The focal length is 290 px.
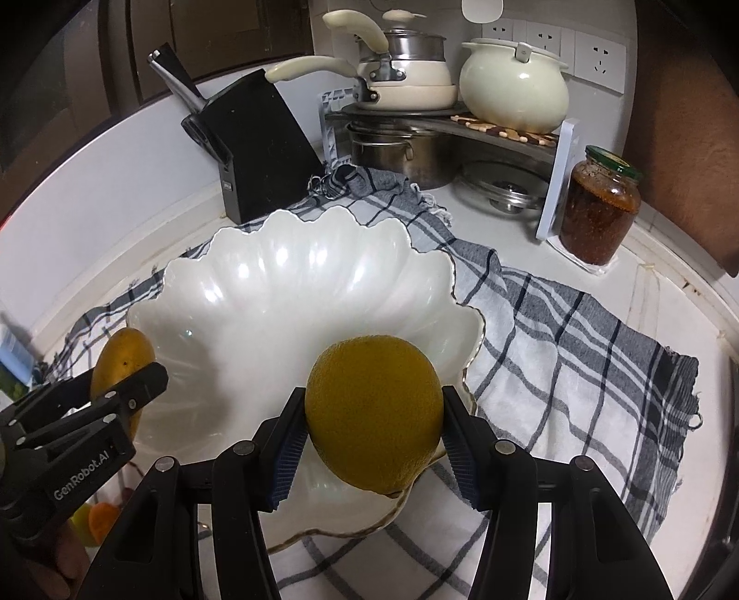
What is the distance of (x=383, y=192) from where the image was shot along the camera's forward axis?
39.4cm

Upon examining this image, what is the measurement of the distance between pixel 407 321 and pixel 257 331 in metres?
0.140

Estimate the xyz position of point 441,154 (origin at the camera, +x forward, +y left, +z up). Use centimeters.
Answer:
(39.5, -10.9, 26.2)

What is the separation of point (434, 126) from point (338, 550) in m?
0.453

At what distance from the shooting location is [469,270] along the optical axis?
281mm

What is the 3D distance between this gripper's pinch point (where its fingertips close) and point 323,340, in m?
0.125

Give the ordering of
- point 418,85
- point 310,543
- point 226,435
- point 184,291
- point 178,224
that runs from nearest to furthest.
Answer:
point 310,543
point 226,435
point 184,291
point 418,85
point 178,224

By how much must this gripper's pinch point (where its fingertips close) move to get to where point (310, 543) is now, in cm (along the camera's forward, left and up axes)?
(1.1, 4.3, -11.1)

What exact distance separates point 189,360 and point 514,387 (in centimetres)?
28.6

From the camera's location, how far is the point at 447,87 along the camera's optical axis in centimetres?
32.1

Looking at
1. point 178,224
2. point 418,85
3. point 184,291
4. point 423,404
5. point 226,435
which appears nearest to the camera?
point 423,404

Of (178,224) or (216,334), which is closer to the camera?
(216,334)

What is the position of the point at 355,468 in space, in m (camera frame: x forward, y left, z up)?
(0.085, 0.006, -0.050)

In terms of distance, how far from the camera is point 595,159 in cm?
21.9

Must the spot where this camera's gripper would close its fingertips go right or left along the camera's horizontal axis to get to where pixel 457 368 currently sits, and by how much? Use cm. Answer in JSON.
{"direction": "right", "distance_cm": 4.9}

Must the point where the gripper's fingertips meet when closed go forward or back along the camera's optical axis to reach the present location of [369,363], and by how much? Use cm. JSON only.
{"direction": "back", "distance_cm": 3.4}

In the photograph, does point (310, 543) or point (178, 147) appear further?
point (178, 147)

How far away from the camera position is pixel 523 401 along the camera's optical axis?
0.196 m

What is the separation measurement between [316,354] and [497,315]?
0.165 metres

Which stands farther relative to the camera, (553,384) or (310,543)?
(553,384)

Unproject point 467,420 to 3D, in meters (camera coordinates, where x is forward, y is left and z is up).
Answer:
(0.086, -0.031, -0.034)

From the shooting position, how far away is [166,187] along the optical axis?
1.138 ft

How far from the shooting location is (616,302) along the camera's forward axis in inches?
10.16

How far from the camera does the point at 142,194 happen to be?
32.2 centimetres

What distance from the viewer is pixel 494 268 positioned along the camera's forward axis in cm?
26.5

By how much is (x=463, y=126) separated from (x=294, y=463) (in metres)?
0.391

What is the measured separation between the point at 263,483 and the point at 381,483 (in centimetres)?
4.1
